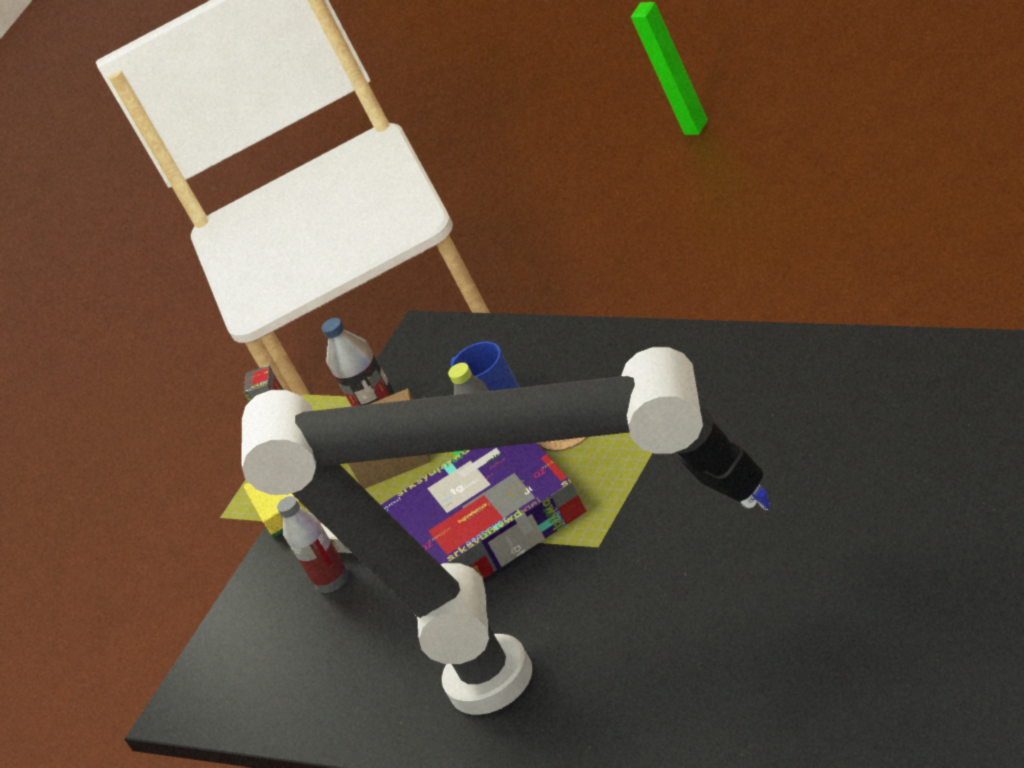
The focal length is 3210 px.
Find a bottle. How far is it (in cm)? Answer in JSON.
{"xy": [354, 366], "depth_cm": 469.7}
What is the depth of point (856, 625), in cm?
407.6
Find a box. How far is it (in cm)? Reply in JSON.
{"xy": [487, 506], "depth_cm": 444.8}
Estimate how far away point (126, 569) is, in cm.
604.4
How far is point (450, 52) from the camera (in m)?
6.969
